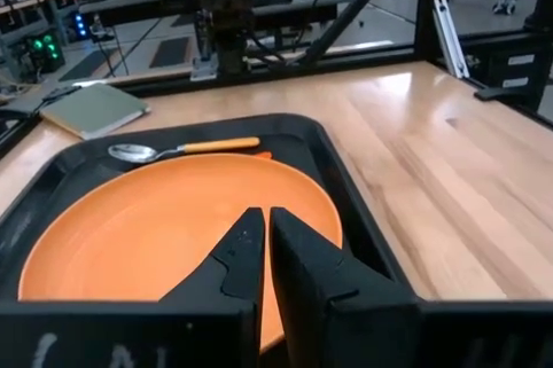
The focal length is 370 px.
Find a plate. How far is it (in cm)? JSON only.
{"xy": [152, 231], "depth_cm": 34.7}
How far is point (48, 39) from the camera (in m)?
4.782
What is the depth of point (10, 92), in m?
4.101
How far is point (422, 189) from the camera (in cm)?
35.3
